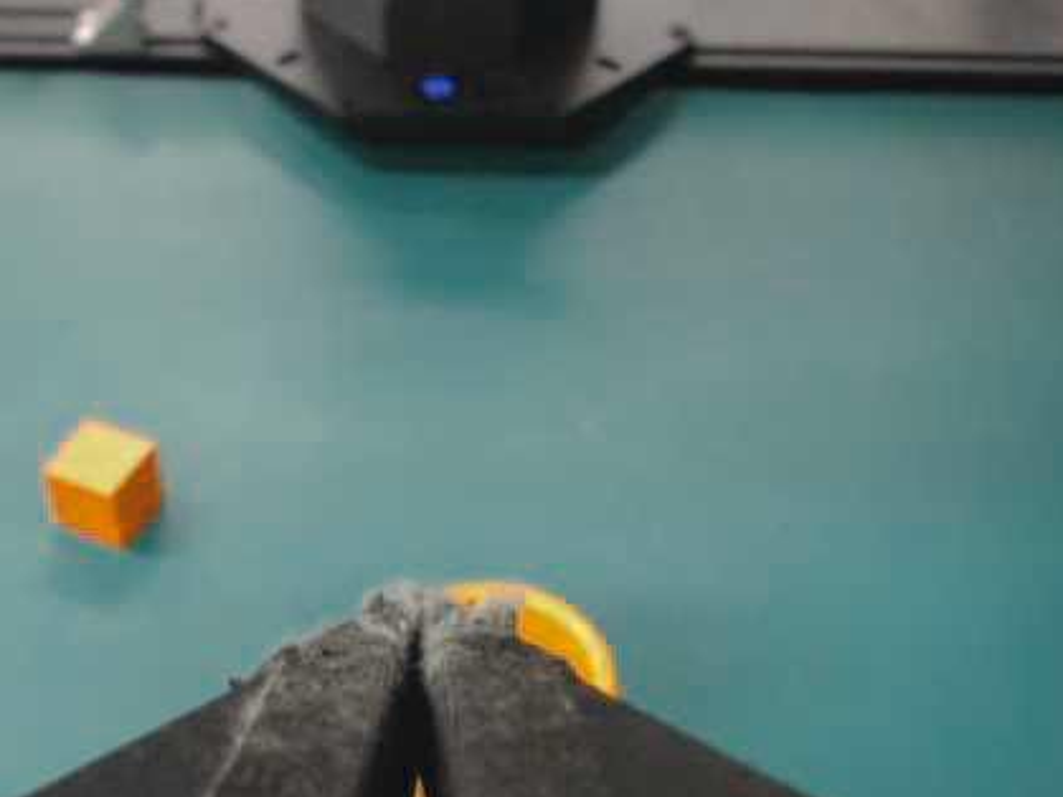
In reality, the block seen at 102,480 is 1.5 inches wide.
